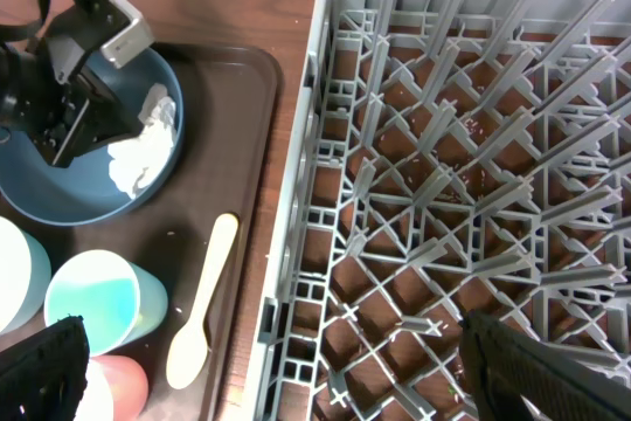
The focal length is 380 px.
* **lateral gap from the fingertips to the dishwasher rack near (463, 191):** 6.8 inches to the right.
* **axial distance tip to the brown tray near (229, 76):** 14.5 inches.
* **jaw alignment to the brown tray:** 1.7 inches to the left; 1.2 inches up.
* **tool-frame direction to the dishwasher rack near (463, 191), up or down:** Down.
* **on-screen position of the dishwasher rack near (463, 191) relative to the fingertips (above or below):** Above.
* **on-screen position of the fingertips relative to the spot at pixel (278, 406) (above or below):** Above.
